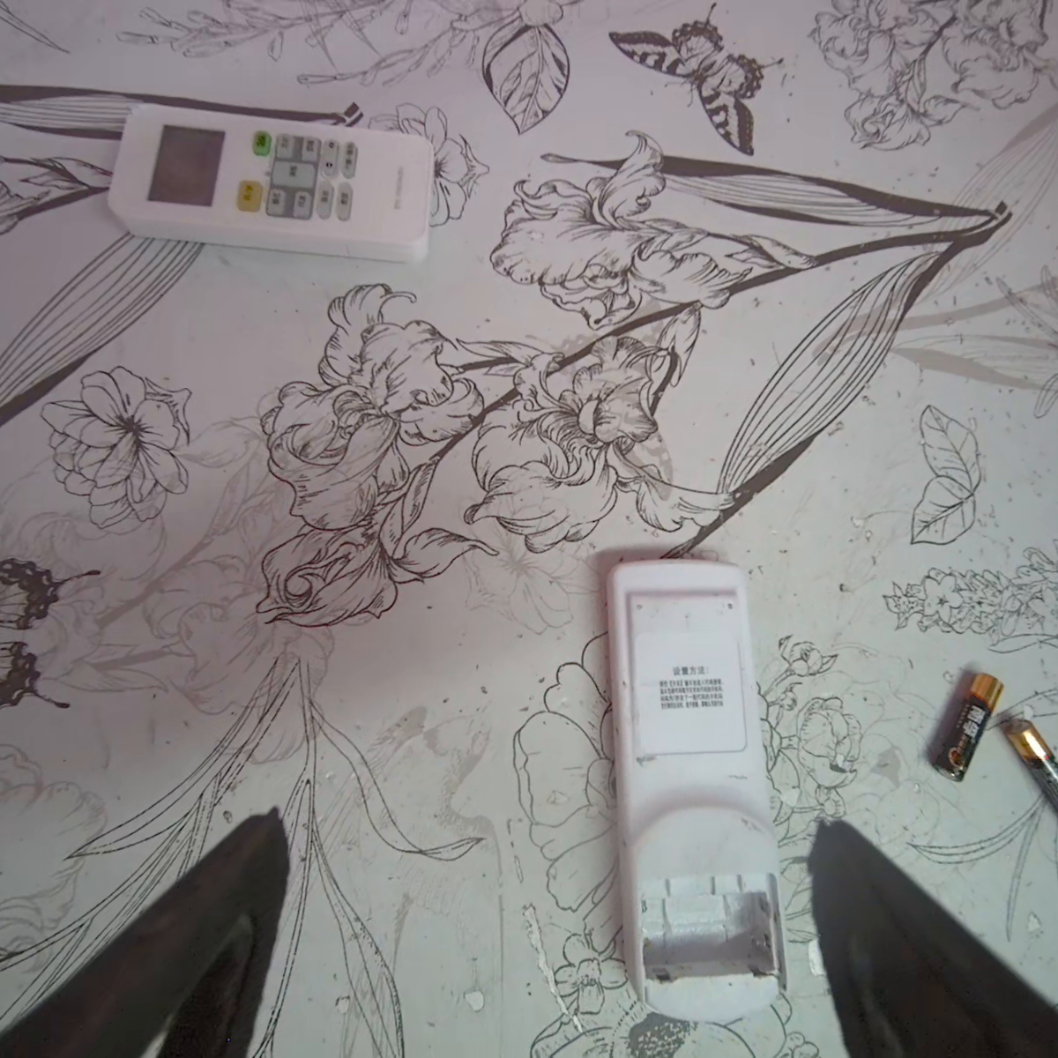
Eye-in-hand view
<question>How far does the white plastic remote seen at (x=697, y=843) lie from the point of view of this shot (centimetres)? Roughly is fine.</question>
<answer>21 cm.</answer>
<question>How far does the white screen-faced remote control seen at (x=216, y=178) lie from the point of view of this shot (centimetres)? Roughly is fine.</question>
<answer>25 cm.</answer>
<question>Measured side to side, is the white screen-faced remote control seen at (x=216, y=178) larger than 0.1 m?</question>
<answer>No.</answer>
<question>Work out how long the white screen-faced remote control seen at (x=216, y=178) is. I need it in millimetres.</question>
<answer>130 mm.</answer>
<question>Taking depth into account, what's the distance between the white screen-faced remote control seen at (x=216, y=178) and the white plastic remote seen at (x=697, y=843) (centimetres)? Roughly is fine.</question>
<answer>31 cm.</answer>
